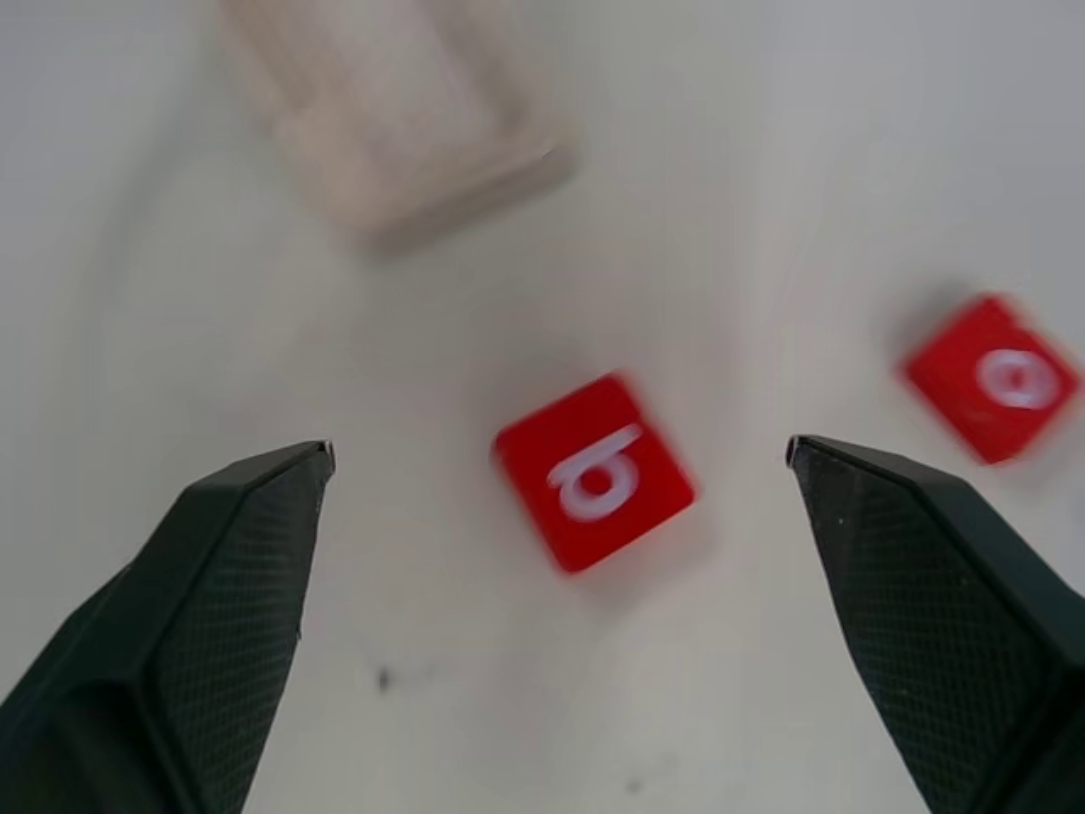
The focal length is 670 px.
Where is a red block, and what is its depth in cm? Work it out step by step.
Pixel: (597, 479)
Opposite edges: (555, 403), (634, 540)
Size in pixels = √((634 - 555)² + (540 - 403)²) = 158 px
Real size ≈ 3.2 cm
Depth = focal length · real size / size in pixels = 670 · 3.2 / 158 = 13.6 cm
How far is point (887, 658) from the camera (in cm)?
7.8
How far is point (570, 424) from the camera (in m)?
0.136
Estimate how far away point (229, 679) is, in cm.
6.9
